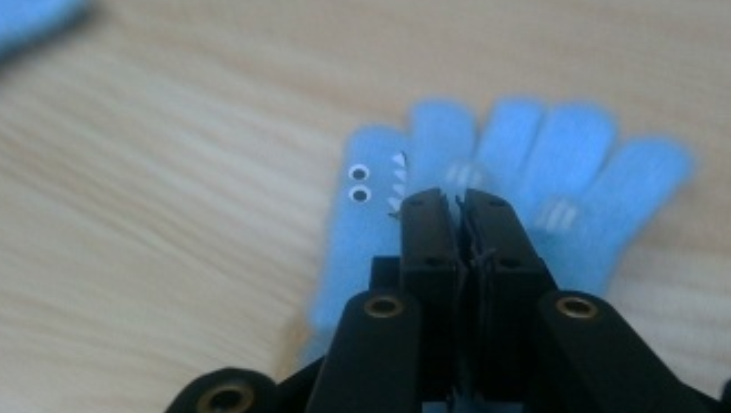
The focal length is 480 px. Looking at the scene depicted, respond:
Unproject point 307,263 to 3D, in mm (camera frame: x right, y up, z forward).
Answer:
(-15, -15, 132)

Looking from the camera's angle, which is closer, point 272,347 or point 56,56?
point 272,347

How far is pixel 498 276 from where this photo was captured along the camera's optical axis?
77mm

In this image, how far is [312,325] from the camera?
12.3cm

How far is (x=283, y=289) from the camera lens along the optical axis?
0.427ft

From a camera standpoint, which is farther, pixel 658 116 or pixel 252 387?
pixel 658 116

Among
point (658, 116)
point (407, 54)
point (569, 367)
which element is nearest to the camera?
point (569, 367)

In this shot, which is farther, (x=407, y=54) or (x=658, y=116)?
(x=407, y=54)

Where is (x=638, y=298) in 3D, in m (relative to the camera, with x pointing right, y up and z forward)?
(0.071, -0.024, 0.120)

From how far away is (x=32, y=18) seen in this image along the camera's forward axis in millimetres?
178

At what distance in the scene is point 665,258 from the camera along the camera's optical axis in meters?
0.124

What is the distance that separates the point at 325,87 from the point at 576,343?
0.125 metres

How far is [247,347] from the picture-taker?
12.4 cm

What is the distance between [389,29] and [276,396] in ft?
0.485

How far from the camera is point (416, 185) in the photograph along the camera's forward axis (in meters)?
0.128

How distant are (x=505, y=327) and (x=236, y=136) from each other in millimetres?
111

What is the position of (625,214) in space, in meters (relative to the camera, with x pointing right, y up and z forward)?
(0.067, -0.002, 0.120)

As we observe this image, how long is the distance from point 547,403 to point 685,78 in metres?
0.140

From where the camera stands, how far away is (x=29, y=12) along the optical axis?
7.04 inches

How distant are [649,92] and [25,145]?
0.205m

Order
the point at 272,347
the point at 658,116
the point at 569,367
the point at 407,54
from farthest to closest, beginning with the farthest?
the point at 407,54 → the point at 658,116 → the point at 272,347 → the point at 569,367

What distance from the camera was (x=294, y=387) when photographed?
6.8 cm
